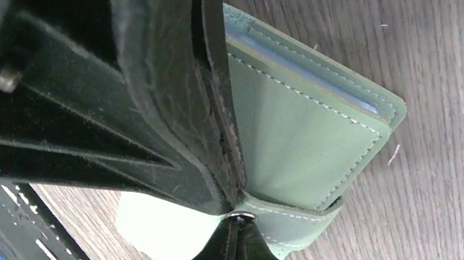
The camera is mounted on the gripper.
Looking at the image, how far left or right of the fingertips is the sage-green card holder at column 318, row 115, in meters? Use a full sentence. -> To line the gripper up with the sage-green card holder at column 318, row 115, it needs to move 0.024 m right.
